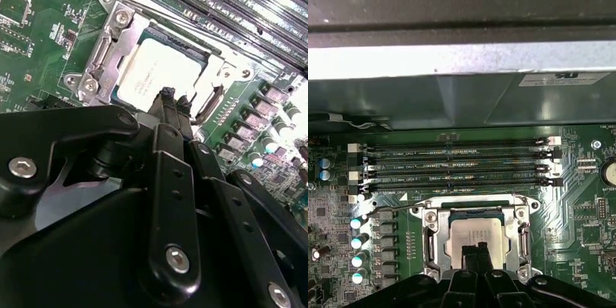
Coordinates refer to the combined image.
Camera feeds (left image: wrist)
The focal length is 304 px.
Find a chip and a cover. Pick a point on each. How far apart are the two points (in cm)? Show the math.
Chip: pixel (151, 72), depth ≈ 18.0 cm
Cover: pixel (102, 53), depth ≈ 17.6 cm
Gap across the image ≈ 3.0 cm
Depth gap = 18.0 − 17.6 = 0.4 cm
Distance = √(gap across the image² + depth gap²) = √(3.0² + 0.4²) = 3.0 cm
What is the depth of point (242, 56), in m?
0.180
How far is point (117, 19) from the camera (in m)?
0.166
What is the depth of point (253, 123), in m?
0.198
